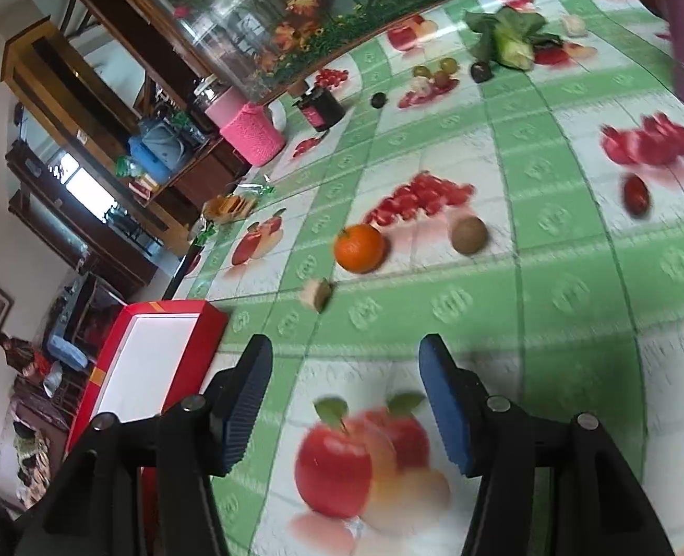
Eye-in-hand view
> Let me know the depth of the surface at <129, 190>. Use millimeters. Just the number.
1846
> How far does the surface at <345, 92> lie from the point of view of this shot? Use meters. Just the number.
0.511
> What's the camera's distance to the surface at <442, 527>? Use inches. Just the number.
4.1
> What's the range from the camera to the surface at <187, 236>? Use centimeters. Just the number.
214.0
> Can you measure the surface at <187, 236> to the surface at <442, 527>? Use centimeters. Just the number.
238.5
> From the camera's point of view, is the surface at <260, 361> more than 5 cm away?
yes
